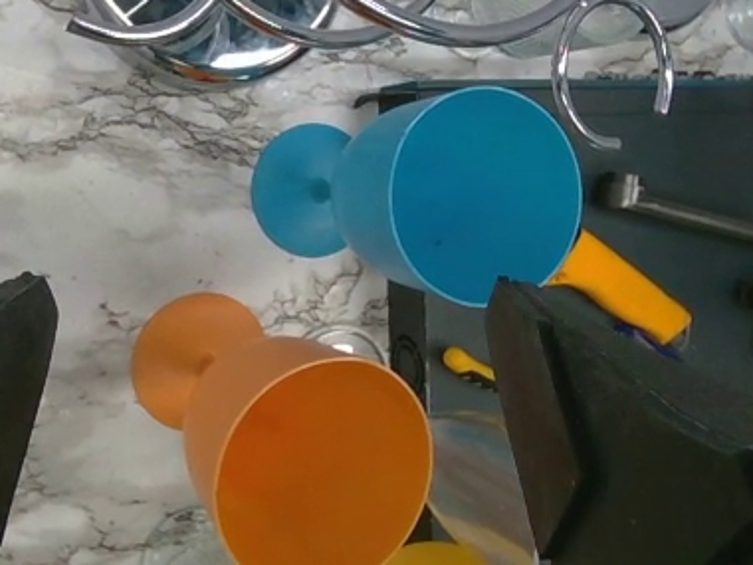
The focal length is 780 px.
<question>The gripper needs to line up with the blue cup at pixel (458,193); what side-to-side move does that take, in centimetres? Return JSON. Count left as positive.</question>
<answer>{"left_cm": -7.7}</answer>
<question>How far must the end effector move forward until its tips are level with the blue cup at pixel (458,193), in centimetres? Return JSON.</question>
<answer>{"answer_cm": 14.7}</answer>
